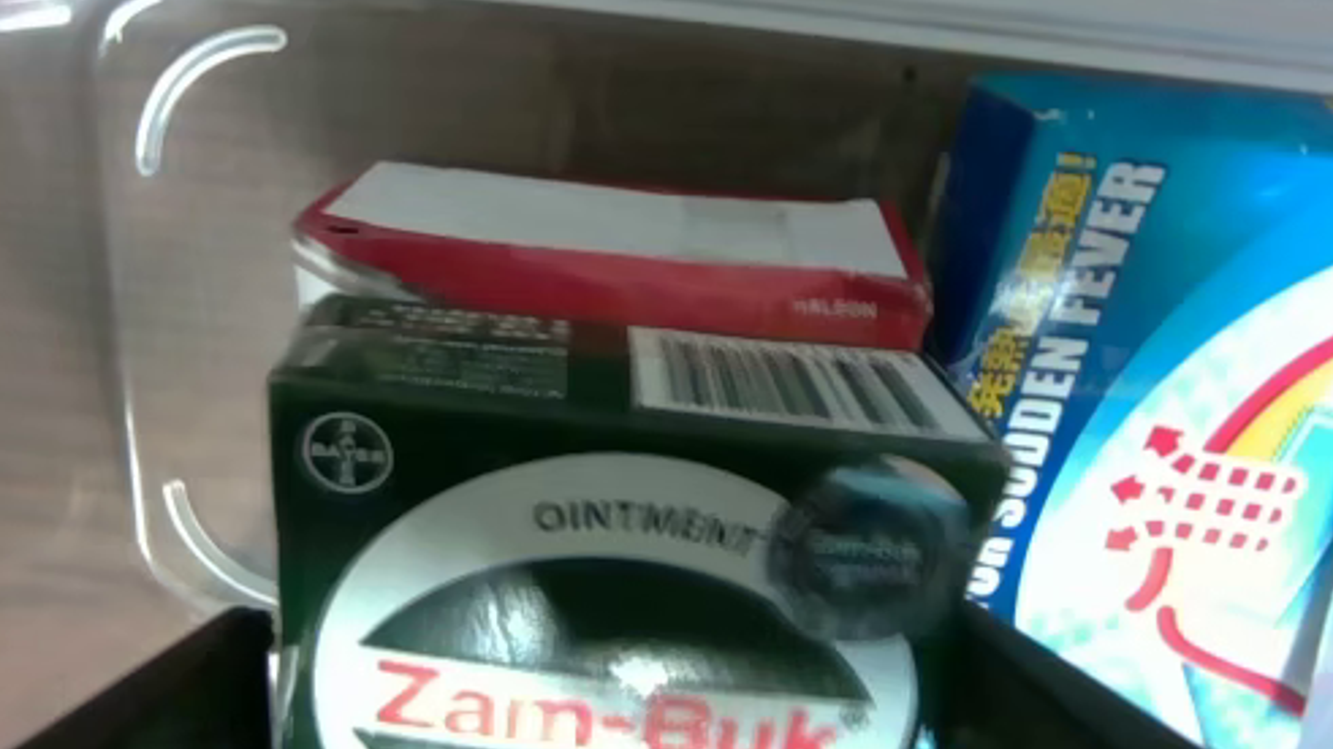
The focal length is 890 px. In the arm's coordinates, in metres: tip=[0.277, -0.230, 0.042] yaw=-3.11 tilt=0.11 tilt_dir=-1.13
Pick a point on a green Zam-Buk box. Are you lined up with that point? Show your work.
Green Zam-Buk box: at (625, 522)
Where the gripper would land: (573, 650)
Offset right in the picture: about 0.005 m
Offset up in the picture: about 0.025 m
Picture right, in the arm's axes = (cos(yaw), sin(yaw)) = (cos(-3.11), sin(-3.11)) = (-1.000, -0.032)
Picture up, in the arm's axes = (-sin(yaw), cos(yaw)) = (0.032, -1.000)
Move = offset right * picture right + offset up * picture up = 0.005 * (-1.000, -0.032) + 0.025 * (0.032, -1.000) = (-0.004, -0.025) m
Goal = tip + move = (0.277, -0.230) + (-0.004, -0.025) = (0.273, -0.255) m
Distance to move = sqrt((-0.004)^2 + (-0.025)^2) = 0.025 m
Lined up (within 0.02 m)? 0.025 >= 0.02, so no
